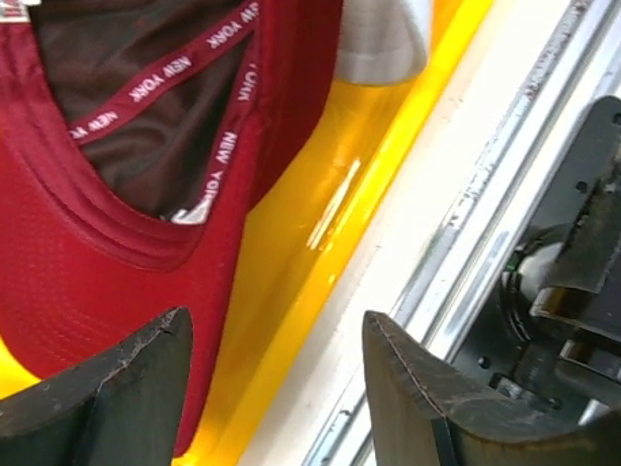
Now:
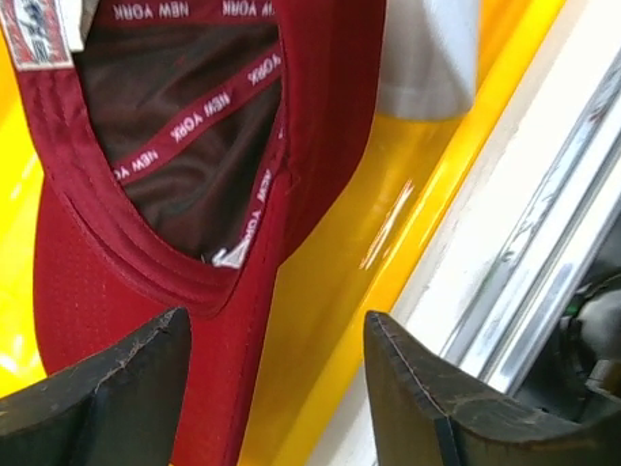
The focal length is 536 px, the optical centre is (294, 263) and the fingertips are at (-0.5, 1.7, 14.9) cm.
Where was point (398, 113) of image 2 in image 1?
[354, 78]
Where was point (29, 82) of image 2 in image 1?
out of view
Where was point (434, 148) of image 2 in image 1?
[387, 111]
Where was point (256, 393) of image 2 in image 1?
[221, 351]
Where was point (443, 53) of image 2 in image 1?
[403, 8]
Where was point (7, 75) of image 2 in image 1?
out of view
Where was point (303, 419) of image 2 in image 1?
[263, 371]
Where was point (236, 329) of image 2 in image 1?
[200, 283]
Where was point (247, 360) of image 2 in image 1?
[214, 315]
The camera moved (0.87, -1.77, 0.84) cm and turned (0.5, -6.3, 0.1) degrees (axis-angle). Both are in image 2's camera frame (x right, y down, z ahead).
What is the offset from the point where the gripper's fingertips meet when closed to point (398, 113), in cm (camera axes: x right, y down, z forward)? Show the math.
Same point in image 1: (354, 78)
Lens distortion: small
Corrected for the turn = (354, 78) rotated by (-0.5, 6.3, -0.1) degrees = (414, 80)
Shift in y = 80 - 113 = -33 px
Pixels from centre = 80 - 263 = -183 px
Depth = (focal length * move down - pixels from centre * move ahead) / shift = (536 * (-1.77) - (-183) * 0.84) / (-33) = (-948.72 - (-153.72)) / (-33) = -795 / (-33) = 24.1 cm
Right of the camera = (x - centre x) * depth / focal length = (398 - 294) * 24.1 / 536 = 4.7 cm
Down from the camera = (y - centre y) * depth / focal length = (113 - 263) * 24.1 / 536 = -6.7 cm
Offset = (right, down, depth) - fingertips = (4.7, -6.7, 24.1) - (-0.5, 1.7, 14.9) = (5.2, -8.4, 9.2) cm
Would the fingertips close on that exact spot? no
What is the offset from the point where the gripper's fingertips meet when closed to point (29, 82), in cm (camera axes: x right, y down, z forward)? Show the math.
Same point in image 1: out of view, so can't triangulate
Depth by eye ≈ 26.8 cm
Right of the camera ≈ -13.4 cm
Down from the camera ≈ -9.2 cm
Offset = (right, down, depth) - fingertips = (-13.4, -9.2, 26.8) - (-0.5, 1.7, 14.9) = (-12.9, -10.9, 11.9) cm
Would the fingertips close on that exact spot? no
